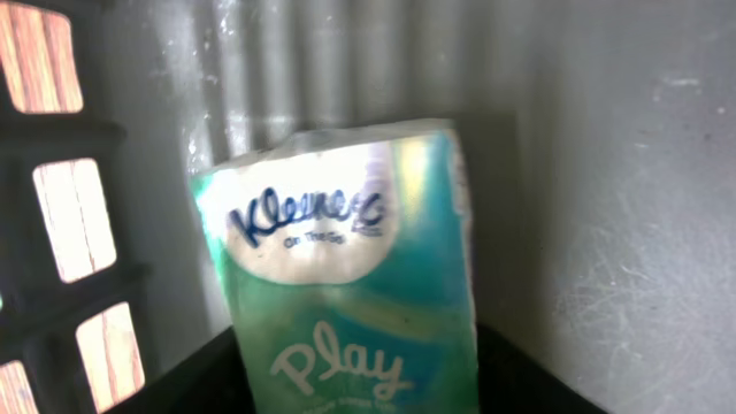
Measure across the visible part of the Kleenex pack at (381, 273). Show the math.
Real size ≈ 4.5 cm
Edge pixels: (223, 290), (469, 264)
Size in the image = √((469 - 223)² + (290 - 264)²) = 247 px
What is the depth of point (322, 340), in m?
0.067
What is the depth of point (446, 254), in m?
0.065
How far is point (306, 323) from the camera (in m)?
0.067
